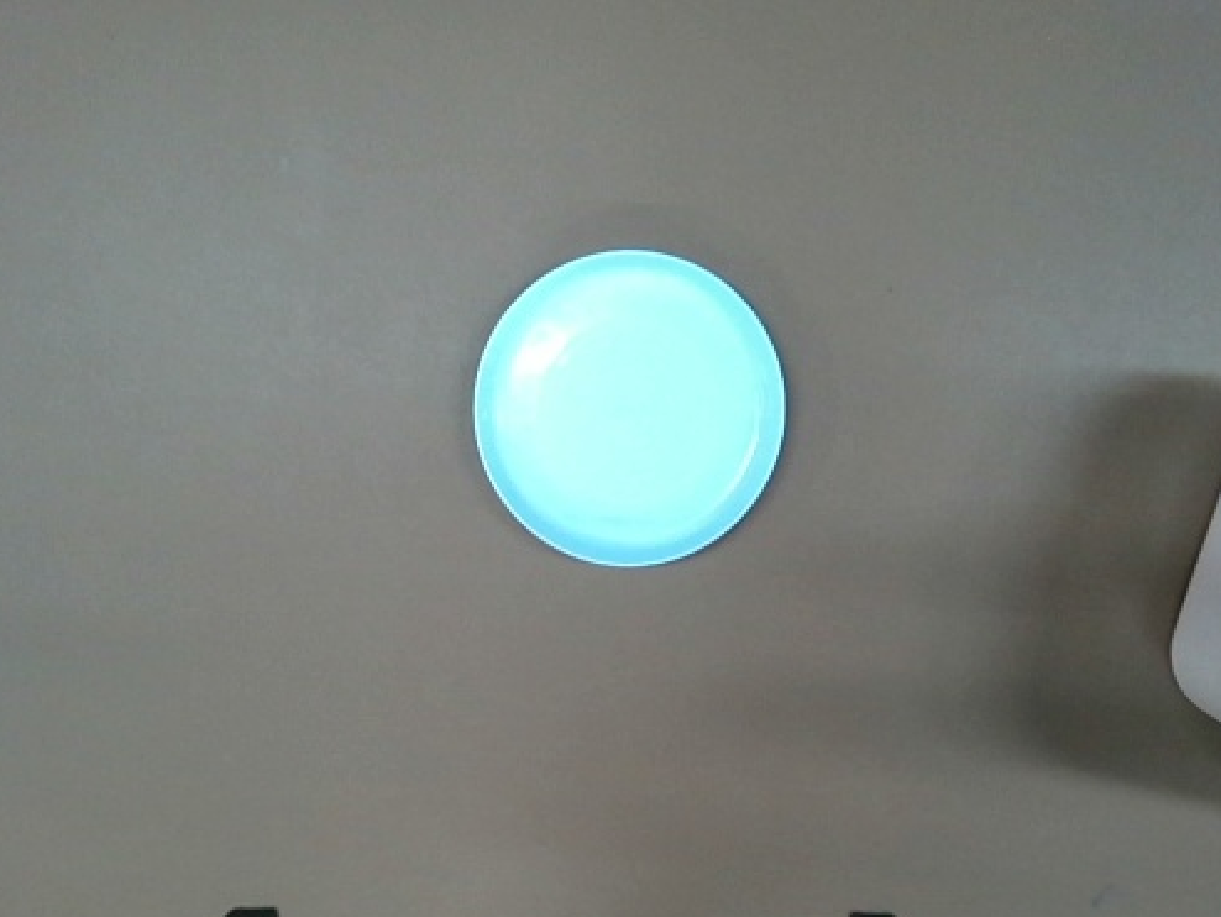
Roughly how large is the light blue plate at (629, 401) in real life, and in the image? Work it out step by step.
Real size ~ 18.5 cm
Edges: (630, 250), (630, 564)
Size in pixels = 564 - 250 = 314 px
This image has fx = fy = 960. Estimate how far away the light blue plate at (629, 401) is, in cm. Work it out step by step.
Distance from the camera = focal length * real size / size in pixels = 960 * 18.5 / 314 = 56.6 cm
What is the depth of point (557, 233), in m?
0.568
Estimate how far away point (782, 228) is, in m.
0.563
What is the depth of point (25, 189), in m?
0.573
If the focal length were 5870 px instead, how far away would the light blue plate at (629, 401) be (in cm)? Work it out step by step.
Distance from the camera = focal length * real size / size in pixels = 5870 * 18.5 / 314 = 345.8 cm
